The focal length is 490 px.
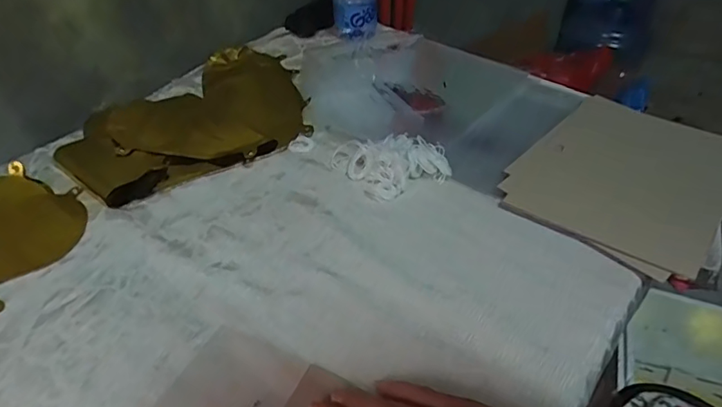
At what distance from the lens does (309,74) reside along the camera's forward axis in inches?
26.26

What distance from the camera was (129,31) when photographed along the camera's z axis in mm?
607

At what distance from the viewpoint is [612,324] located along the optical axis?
0.370 metres

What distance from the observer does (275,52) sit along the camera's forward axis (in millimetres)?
742

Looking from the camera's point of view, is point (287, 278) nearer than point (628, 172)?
Yes

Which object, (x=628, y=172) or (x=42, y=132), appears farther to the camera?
(x=42, y=132)

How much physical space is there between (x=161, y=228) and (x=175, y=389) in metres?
0.177

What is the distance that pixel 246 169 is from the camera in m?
0.541

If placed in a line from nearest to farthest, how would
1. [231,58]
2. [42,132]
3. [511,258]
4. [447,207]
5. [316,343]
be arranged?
[316,343]
[511,258]
[447,207]
[42,132]
[231,58]

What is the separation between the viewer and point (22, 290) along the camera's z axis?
1.386 feet

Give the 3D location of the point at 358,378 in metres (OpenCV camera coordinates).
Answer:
(-0.002, 0.126, 0.349)

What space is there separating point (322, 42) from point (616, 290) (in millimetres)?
549

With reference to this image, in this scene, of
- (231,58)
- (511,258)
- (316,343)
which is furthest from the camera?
(231,58)

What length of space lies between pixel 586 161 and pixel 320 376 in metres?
0.352

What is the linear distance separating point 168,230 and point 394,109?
292 millimetres

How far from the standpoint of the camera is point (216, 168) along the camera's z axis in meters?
0.541

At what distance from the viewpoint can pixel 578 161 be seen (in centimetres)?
51.2

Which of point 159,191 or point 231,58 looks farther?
point 231,58

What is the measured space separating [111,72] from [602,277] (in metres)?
0.599

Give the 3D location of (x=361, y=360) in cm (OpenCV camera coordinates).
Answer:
(0.1, 11.6, 36.1)

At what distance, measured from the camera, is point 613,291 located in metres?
0.392

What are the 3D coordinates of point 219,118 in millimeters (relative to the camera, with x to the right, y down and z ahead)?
(-176, -105, 606)

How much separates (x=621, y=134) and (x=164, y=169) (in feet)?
1.615
